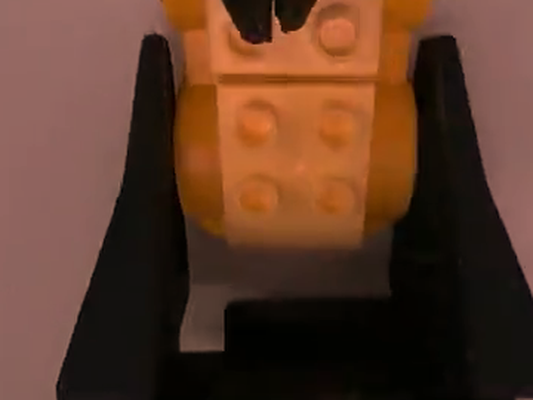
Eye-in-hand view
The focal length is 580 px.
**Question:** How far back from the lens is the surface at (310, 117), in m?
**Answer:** 0.116 m

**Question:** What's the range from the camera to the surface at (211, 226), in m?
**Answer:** 0.134 m

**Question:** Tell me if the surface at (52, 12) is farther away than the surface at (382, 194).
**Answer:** yes

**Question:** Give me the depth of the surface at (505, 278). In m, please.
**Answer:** 0.115 m

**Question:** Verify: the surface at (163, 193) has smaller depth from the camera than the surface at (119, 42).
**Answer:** yes

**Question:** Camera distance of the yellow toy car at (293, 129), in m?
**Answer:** 0.117 m

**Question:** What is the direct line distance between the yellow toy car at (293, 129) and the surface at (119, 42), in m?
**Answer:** 0.062 m

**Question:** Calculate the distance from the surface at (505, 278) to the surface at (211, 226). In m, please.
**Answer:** 0.065 m

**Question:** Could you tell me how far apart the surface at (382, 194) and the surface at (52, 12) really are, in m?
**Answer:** 0.096 m

